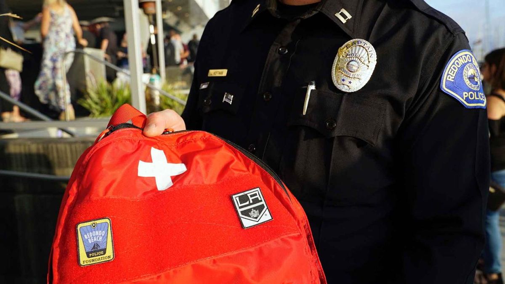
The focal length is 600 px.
Width across the silver police badge at (x=353, y=65), please.
[A] 5.5 cm
[B] 2.7 cm
[C] 11.4 cm
[D] 1.3 cm
A
What's the pen clip at (x=308, y=95)'s width in centimeters?
0.8 cm
Depth reading at the silver police badge at (x=353, y=65)?
[A] 82.1 cm
[B] 165.1 cm
A
How long is the pen clip at (x=308, y=95) please?
[A] 1.1 cm
[B] 10.9 cm
[C] 2.3 cm
[D] 5.0 cm
D
